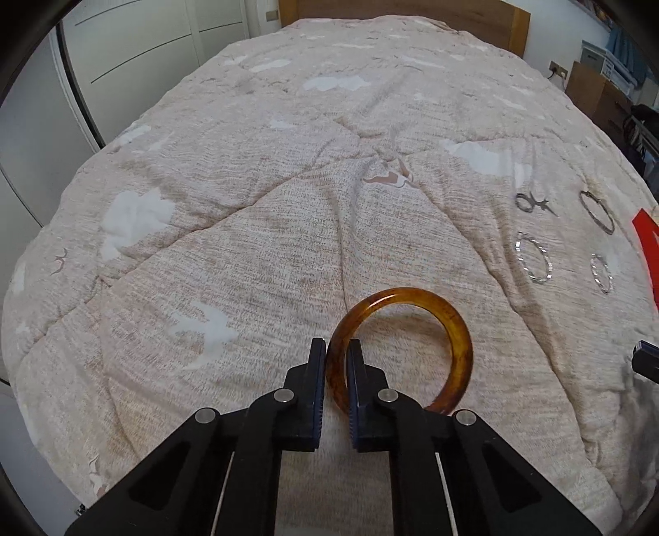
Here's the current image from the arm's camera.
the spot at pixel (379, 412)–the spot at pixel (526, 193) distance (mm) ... 226
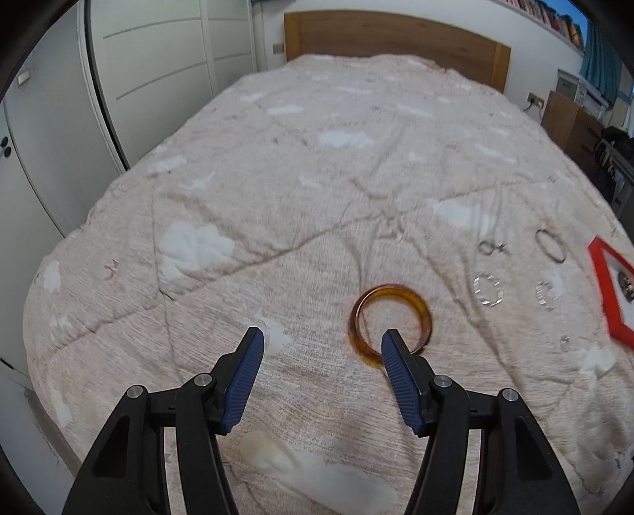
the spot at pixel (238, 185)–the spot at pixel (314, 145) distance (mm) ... 172
